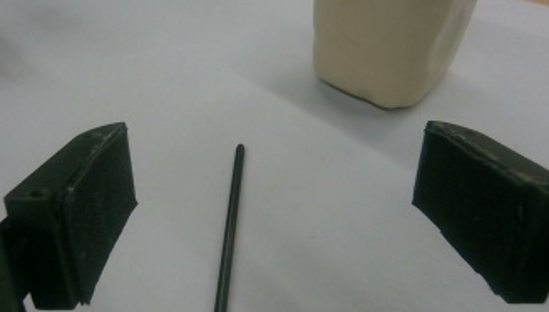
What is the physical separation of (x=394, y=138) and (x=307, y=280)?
108mm

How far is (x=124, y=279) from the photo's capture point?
0.587 feet

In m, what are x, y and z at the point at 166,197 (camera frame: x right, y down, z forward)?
(-0.064, 0.024, 0.212)

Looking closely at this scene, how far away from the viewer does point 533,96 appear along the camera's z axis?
25.1cm

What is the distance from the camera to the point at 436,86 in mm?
263

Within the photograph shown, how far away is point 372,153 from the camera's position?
22.5 cm

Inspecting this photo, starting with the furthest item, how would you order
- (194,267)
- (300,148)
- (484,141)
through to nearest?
(300,148) > (194,267) > (484,141)

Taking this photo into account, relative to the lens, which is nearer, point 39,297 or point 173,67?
point 39,297

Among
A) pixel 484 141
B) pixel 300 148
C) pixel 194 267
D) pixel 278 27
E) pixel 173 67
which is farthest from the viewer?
pixel 278 27

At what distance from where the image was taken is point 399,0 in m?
0.19

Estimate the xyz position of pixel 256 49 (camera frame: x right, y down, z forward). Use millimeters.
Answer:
(-15, -90, 308)

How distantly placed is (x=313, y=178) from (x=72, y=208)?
6.30 inches

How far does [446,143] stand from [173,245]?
14.6 centimetres

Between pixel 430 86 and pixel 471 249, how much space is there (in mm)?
180

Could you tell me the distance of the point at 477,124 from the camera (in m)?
0.23

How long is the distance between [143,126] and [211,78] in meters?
0.07

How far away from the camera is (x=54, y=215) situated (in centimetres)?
6.4

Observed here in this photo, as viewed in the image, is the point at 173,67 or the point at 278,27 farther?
the point at 278,27

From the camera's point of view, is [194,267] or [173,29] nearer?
[194,267]

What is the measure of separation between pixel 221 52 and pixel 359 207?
182mm

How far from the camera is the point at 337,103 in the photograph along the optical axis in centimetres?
25.7

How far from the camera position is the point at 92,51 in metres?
0.33

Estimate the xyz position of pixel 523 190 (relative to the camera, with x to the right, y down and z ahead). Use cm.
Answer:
(4.8, 0.7, 7.4)
